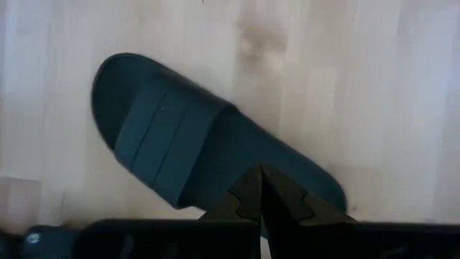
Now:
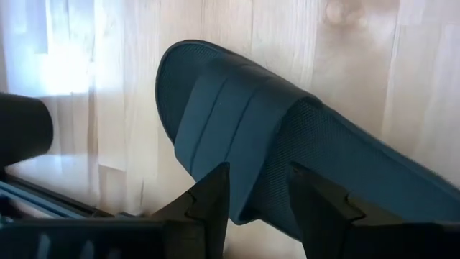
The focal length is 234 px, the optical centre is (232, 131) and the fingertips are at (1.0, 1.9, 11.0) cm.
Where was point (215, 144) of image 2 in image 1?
[159, 141]
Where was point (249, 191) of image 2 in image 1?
[184, 182]
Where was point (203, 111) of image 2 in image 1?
[147, 114]
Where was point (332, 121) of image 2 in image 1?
[246, 125]
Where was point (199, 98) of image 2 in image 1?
[143, 104]
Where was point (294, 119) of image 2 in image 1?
[219, 122]
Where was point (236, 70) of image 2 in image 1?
[175, 82]
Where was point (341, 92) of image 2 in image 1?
[252, 104]
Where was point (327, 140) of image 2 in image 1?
[243, 138]
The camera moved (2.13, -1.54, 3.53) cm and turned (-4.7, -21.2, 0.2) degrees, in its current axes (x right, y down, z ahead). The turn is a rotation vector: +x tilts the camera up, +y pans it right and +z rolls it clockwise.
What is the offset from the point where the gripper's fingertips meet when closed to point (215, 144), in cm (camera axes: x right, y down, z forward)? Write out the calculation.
Match in image 1: (159, 141)
Lens distortion: small
Corrected for the turn = (159, 141) rotated by (4.7, 21.2, -0.2) degrees = (248, 122)
Parallax in x = 248 - 215 = 33 px
Pixels from centre = 248 - 232 = 16 px
Depth = (focal length * move right - pixels from centre * move ahead) / parallax = (234 * 2.13 - 16 * 3.53) / 33 = (498.42 - 56.48) / 33 = 441.94 / 33 = 13.4 cm
Right of the camera = (x - centre x) * depth / focal length = (215 - 232) * 13.4 / 234 = -1.0 cm
Down from the camera = (y - centre y) * depth / focal length = (144 - 131) * 13.4 / 234 = 0.7 cm
From the fingertips = (right, down, depth) - fingertips = (-1.0, 0.7, 13.4) - (1.0, 1.9, 11.0) = (-2.0, -1.2, 2.4) cm
Would the fingertips close on that exact spot? no
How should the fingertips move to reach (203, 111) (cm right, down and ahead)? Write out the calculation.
Match in image 1: (147, 114)
Lens distortion: small
Corrected for the turn = (147, 114) rotated by (4.7, 21.2, -0.2) degrees = (237, 96)
Parallax in x = 237 - 203 = 34 px
Pixels from centre = 237 - 232 = 5 px
Depth = (focal length * move right - pixels from centre * move ahead) / parallax = (234 * 2.13 - 5 * 3.53) / 34 = (498.42 - 17.65) / 34 = 480.77 / 34 = 14.1 cm
Right of the camera = (x - centre x) * depth / focal length = (203 - 232) * 14.1 / 234 = -1.7 cm
Down from the camera = (y - centre y) * depth / focal length = (111 - 131) * 14.1 / 234 = -1.2 cm
From the fingertips = (right, down, depth) - fingertips = (-1.7, -1.2, 14.1) - (1.0, 1.9, 11.0) = (-2.7, -3.1, 3.1) cm
Would the fingertips close on that exact spot? no
